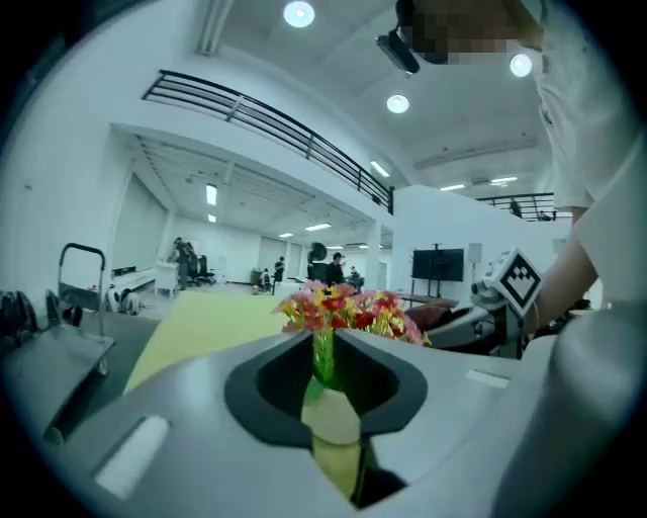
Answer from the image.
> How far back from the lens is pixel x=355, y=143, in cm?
Approximately 373.0 cm
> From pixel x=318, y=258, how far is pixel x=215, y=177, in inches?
Approximately 122.5 in
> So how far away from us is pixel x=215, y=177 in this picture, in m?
Approximately 2.673 m
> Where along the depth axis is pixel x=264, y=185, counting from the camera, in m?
Approximately 3.005 m
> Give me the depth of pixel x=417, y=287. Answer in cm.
Approximately 329.9 cm
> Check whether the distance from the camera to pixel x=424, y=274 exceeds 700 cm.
No
